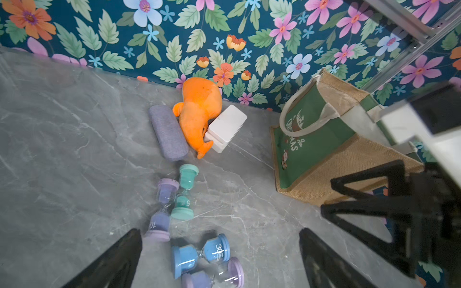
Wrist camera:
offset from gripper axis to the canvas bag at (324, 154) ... Right 22.0cm, then down 8.8cm.
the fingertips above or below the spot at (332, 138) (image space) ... Below.
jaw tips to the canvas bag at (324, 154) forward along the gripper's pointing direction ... 23.9cm.
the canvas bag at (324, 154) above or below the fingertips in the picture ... Above.
